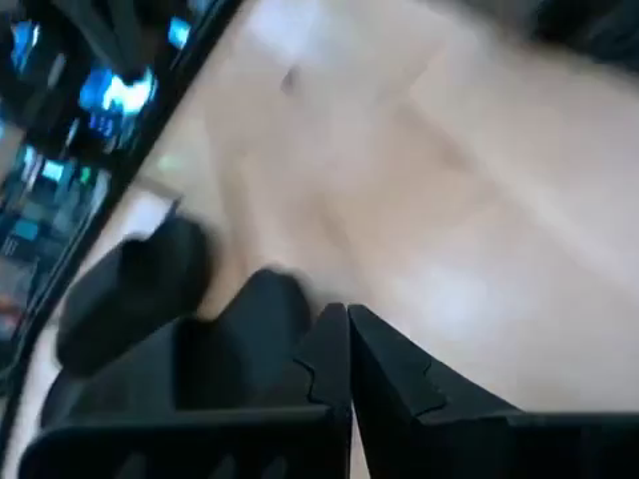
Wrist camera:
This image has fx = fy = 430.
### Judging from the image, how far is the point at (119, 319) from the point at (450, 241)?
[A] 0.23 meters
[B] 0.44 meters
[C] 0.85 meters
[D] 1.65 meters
A

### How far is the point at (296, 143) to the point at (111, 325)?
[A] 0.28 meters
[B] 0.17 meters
B

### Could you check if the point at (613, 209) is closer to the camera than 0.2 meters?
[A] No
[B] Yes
B

